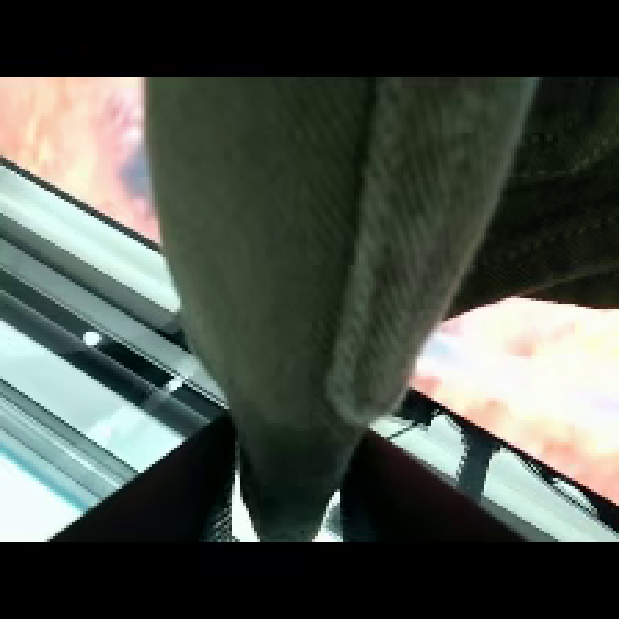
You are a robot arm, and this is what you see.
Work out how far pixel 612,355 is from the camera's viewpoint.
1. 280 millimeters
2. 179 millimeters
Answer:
2
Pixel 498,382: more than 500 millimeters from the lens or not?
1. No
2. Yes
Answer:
1
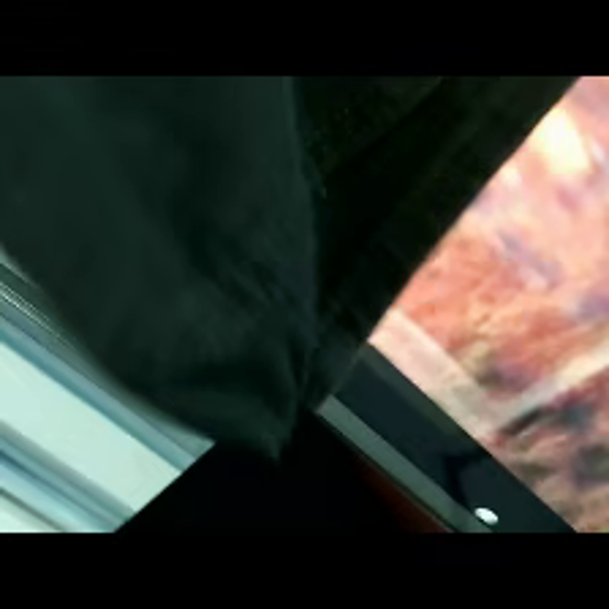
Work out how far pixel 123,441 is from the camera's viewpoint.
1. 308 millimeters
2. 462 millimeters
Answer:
1
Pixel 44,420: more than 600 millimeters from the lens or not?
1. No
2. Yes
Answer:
1
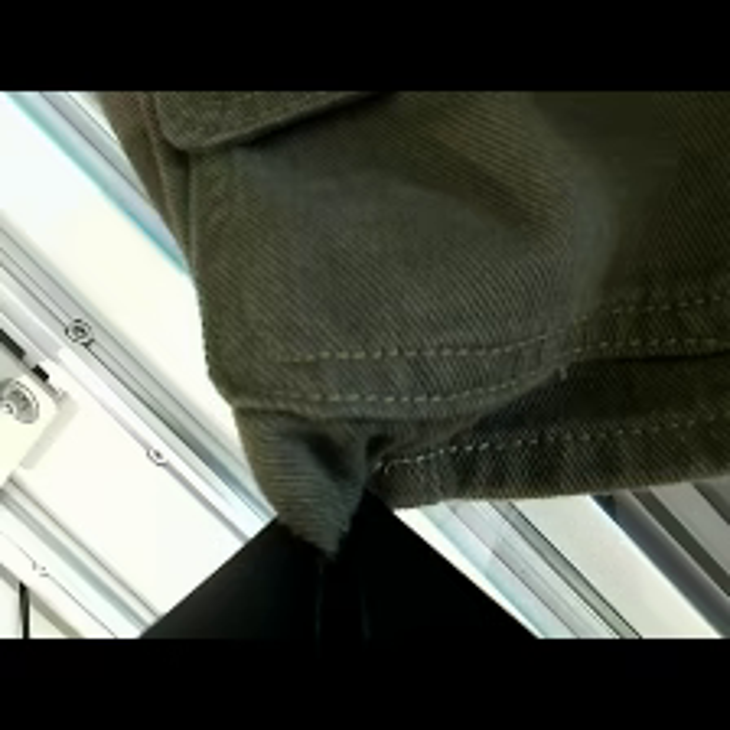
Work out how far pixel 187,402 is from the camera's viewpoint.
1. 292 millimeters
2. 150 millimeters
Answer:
1
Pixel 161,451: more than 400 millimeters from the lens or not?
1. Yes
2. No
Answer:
2
